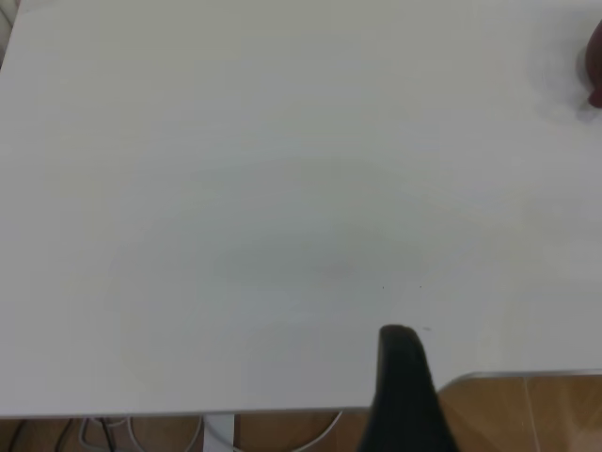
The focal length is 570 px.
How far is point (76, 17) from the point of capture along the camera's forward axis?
2.117 ft

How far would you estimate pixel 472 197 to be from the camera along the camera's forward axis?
532mm

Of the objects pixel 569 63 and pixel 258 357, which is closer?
pixel 258 357

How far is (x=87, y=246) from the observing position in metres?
0.524

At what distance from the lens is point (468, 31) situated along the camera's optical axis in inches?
24.31

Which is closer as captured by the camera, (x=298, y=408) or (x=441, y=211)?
(x=298, y=408)

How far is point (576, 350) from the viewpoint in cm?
47.0

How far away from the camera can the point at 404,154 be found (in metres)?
0.555

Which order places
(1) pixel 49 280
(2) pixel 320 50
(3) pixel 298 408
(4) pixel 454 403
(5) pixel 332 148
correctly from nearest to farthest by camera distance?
(3) pixel 298 408 → (1) pixel 49 280 → (5) pixel 332 148 → (2) pixel 320 50 → (4) pixel 454 403

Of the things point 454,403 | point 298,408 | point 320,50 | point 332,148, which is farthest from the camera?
point 454,403

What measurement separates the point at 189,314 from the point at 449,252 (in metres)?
0.232

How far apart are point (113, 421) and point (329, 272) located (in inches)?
44.45

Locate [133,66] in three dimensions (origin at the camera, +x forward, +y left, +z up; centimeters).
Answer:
(61.3, 18.4, 17.6)

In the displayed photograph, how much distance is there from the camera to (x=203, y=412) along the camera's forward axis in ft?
1.515

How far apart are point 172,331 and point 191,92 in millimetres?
252

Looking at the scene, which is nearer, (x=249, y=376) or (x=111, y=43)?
(x=249, y=376)

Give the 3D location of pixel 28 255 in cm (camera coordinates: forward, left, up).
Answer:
(52.3, 25.0, -2.0)

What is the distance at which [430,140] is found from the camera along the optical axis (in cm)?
56.0

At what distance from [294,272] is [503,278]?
18.0cm

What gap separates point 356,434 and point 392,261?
0.428 m

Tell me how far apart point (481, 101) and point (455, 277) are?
19.2 cm

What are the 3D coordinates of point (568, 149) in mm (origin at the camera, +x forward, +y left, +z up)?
(551, -247, 79)

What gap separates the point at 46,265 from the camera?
0.518 meters
